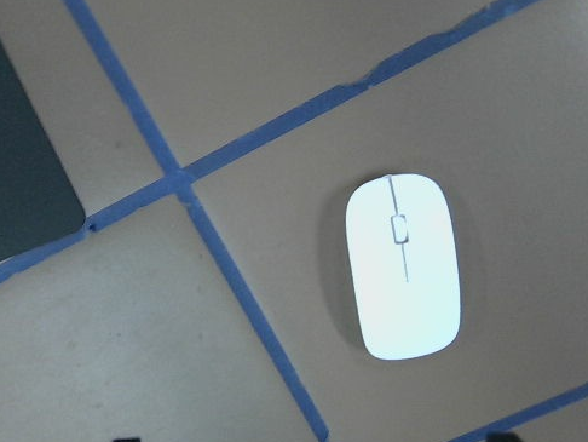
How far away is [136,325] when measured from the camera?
1.120 ft

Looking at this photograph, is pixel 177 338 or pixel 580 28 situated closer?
pixel 580 28

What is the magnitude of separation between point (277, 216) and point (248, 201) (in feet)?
0.06

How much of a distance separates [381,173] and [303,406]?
0.523 ft

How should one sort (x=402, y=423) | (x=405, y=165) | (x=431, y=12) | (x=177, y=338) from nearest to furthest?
(x=431, y=12) < (x=405, y=165) < (x=177, y=338) < (x=402, y=423)

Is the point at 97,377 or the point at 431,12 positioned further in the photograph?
the point at 97,377

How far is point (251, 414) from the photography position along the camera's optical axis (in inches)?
14.26

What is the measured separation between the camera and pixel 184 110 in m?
0.31

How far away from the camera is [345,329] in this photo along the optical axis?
13.67 inches

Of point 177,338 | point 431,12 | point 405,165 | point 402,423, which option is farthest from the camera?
point 402,423

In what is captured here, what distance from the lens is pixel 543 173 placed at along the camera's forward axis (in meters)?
0.32

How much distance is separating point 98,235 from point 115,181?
1.38 inches

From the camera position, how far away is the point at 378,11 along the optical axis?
296mm

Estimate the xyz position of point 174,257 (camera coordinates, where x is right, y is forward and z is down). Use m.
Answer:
(-0.071, 0.330, 0.022)

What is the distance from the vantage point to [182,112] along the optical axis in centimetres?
30.7

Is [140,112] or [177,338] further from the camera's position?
[177,338]

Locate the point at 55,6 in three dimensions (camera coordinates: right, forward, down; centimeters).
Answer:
(-12.4, 28.9, -11.1)

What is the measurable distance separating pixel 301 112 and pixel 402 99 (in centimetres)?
5.5

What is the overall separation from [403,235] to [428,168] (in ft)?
0.14

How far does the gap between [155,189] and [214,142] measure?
0.04 metres

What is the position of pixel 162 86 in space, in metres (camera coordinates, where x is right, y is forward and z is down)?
(-0.071, 0.303, -0.073)

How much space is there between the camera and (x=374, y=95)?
12.12 inches

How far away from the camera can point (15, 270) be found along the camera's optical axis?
1.079 feet
